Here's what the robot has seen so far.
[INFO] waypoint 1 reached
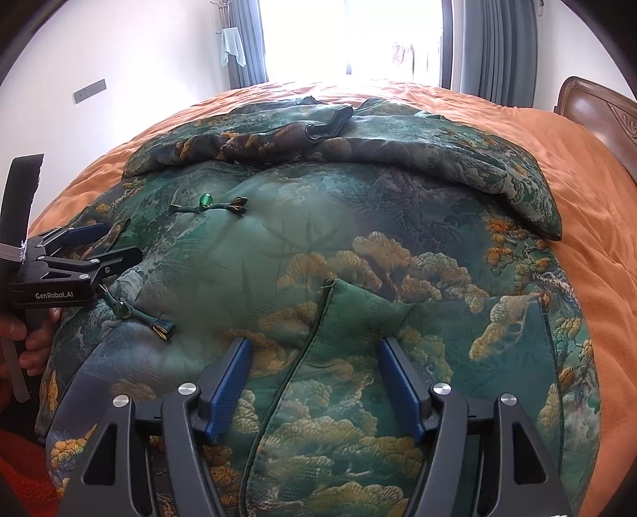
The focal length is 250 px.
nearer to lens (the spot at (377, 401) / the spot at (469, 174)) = The spot at (377, 401)
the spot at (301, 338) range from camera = 11.2 cm
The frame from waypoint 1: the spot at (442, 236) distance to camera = 13.7 cm
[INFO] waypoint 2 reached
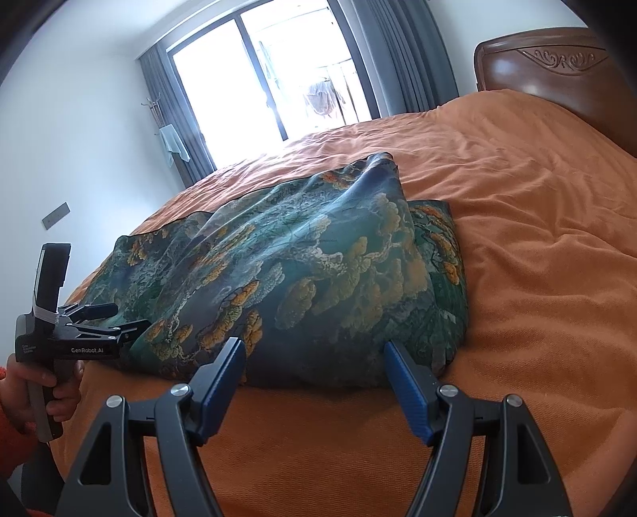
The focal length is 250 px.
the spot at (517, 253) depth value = 15.6 cm
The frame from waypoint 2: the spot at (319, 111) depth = 233.0 cm
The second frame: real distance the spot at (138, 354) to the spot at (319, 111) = 290.8 cm
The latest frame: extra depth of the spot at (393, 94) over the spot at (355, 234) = 148.7 cm
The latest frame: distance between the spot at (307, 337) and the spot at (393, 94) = 237.1 cm
